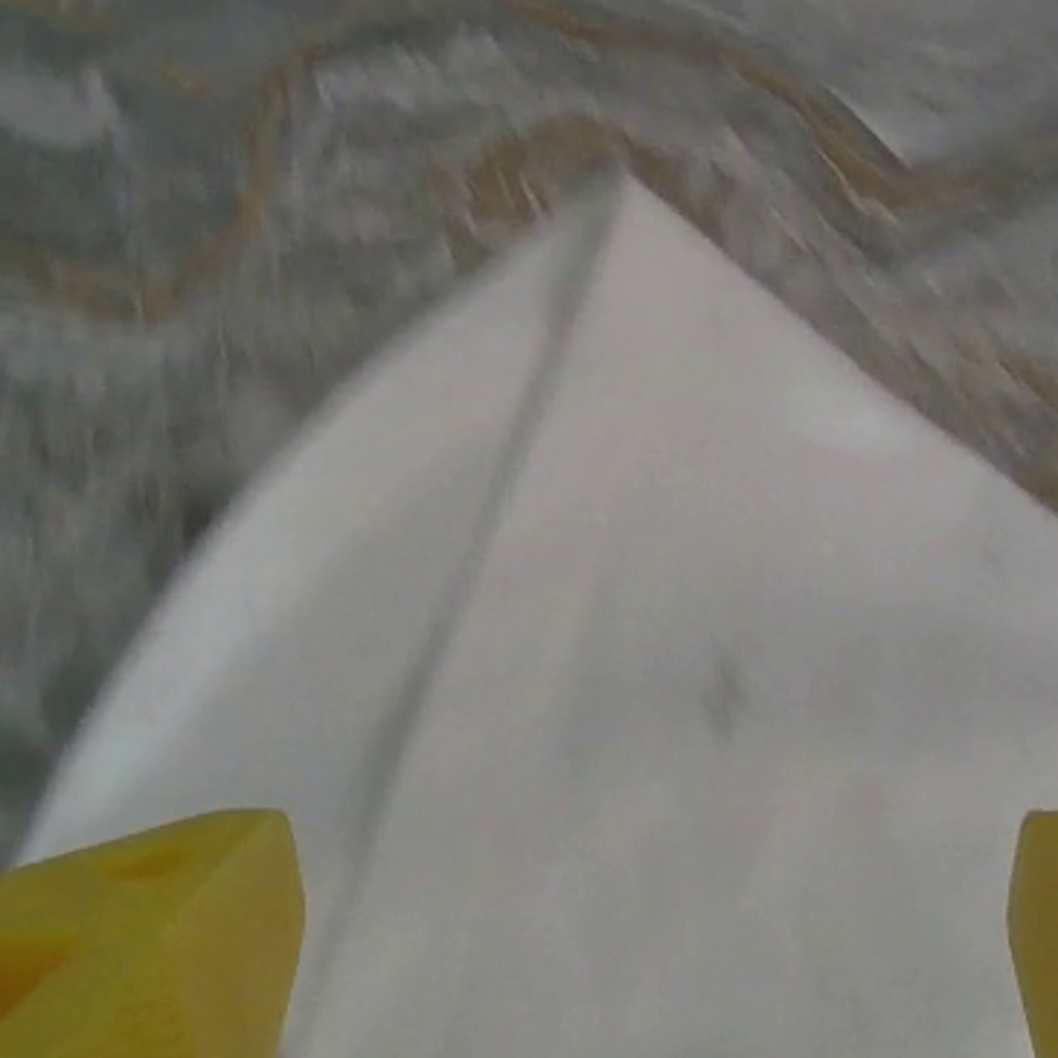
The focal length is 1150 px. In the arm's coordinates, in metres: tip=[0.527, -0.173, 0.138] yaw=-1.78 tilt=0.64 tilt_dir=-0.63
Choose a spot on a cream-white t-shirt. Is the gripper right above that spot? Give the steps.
Cream-white t-shirt: pixel (713, 620)
Spot straight below the gripper: (472, 726)
Offset right in the image ≈ 0.044 m
Offset up in the image ≈ 0.018 m
Image right, in the arm's axes = (cos(yaw), sin(yaw)) = (cos(-1.78), sin(-1.78)) = (-0.208, -0.978)
Image up, in the arm's axes = (-sin(yaw), cos(yaw)) = (0.978, -0.208)
Move = offset right · image right + offset up · image up = 0.044 · (-0.208, -0.978) + 0.018 · (0.978, -0.208) = (0.008, -0.047) m
Target = tip + move = (0.527, -0.173) + (0.008, -0.047) = (0.535, -0.220) m
Distance to move = √(0.008² + (-0.047)²) = 0.048 m
Lined up (within 0.02 m)? 0.048 ≥ 0.02, so no
